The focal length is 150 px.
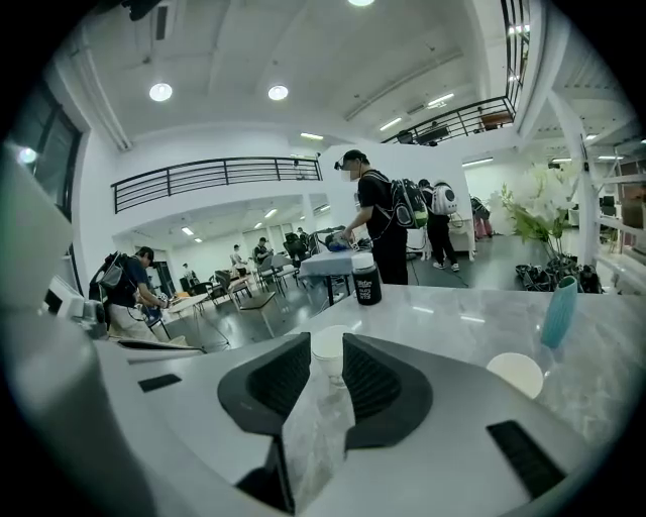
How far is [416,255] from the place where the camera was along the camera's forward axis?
10.490 feet

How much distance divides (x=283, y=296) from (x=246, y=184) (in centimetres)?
304.0

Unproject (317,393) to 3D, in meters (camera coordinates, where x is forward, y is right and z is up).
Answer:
(0.213, -0.016, -0.227)

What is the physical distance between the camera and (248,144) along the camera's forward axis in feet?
11.458

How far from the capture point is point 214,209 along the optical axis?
130.14 inches

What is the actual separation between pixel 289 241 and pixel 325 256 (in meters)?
2.373

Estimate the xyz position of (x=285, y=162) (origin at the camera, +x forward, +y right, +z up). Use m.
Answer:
(4.210, -1.295, 3.097)

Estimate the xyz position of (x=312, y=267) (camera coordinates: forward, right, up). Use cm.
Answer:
(149.0, -13.8, -6.2)

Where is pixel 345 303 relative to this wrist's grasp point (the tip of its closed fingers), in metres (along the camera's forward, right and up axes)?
(0.410, 0.074, -0.095)

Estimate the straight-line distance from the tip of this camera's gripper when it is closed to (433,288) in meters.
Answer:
0.497

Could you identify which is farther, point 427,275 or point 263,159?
point 263,159

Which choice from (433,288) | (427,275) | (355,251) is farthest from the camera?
(427,275)

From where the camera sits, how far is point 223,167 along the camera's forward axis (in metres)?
3.129

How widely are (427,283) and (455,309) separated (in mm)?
1961

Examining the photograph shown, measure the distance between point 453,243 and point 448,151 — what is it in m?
1.872

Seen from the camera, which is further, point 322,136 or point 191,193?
point 322,136

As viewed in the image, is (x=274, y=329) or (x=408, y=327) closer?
(x=408, y=327)

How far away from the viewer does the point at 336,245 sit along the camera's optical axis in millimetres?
1603

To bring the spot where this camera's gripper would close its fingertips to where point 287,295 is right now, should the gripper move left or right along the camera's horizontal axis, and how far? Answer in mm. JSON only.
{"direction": "left", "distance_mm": 765}

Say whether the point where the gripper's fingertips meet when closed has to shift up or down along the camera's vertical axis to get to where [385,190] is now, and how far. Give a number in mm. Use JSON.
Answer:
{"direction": "up", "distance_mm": 546}

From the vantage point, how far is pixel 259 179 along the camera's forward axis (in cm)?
378.3

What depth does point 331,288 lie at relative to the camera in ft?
5.529

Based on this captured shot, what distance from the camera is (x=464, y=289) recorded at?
371 millimetres

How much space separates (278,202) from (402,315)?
480.1 cm

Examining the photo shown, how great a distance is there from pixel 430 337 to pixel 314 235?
3.807 m

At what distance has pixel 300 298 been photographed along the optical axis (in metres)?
2.603

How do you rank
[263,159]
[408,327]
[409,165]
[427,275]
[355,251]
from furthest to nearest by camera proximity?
1. [263,159]
2. [409,165]
3. [427,275]
4. [355,251]
5. [408,327]
